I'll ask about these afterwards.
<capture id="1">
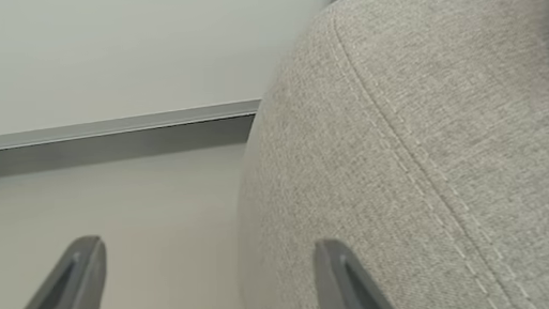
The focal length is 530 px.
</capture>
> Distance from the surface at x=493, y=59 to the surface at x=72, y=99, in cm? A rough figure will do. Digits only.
46
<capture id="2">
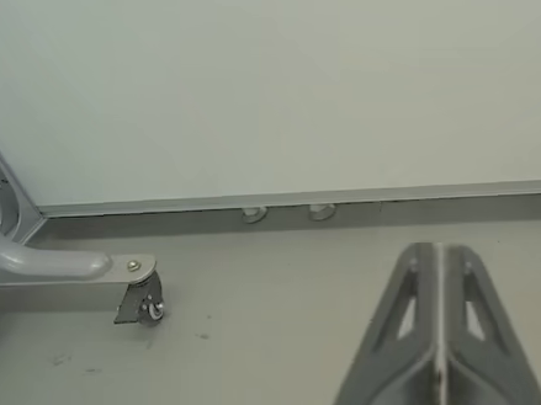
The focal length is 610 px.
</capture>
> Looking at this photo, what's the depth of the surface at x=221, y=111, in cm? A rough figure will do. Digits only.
74
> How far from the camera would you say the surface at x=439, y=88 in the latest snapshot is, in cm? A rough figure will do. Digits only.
64
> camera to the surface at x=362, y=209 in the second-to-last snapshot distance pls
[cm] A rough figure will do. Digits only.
20
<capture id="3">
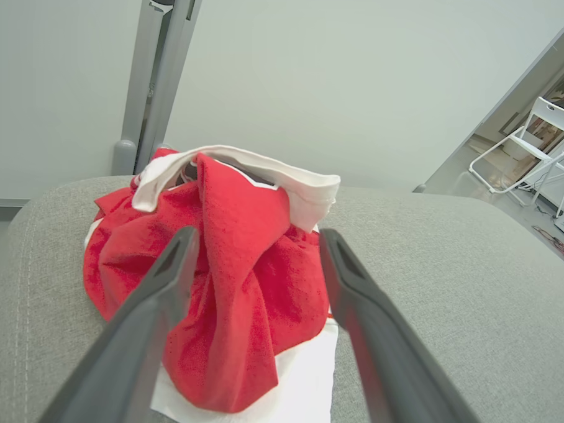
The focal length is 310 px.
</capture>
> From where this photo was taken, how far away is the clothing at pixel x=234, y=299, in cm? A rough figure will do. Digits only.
13
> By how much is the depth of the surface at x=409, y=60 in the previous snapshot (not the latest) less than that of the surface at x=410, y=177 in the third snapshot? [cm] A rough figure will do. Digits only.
47
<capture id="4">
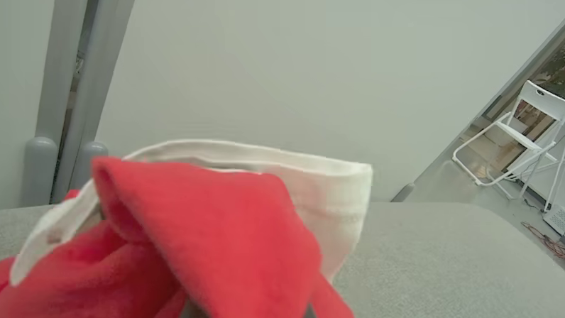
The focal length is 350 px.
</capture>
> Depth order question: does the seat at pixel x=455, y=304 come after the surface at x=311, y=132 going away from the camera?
No.
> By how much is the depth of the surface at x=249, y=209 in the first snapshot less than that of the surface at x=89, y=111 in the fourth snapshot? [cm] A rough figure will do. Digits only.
16
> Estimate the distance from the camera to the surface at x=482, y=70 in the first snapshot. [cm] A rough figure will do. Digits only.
20
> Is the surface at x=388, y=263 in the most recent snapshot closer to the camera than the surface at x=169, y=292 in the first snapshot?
Yes.
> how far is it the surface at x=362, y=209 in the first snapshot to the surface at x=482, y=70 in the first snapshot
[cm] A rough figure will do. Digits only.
7
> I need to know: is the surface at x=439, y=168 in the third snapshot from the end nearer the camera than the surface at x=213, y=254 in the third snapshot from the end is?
Yes.
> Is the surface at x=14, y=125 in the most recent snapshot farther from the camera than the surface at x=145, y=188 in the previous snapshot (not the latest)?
Yes.
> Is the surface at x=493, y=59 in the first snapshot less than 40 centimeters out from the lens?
Yes.
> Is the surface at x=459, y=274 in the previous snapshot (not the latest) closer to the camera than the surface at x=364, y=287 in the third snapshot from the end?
Yes.
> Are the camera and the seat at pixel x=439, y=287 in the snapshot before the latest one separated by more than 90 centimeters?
No.
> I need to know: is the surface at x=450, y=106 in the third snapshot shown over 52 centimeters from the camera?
Yes.
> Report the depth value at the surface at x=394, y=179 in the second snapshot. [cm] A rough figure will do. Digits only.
73
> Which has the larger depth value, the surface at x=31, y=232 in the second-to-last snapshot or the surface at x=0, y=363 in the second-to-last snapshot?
surface at x=31, y=232 in the second-to-last snapshot
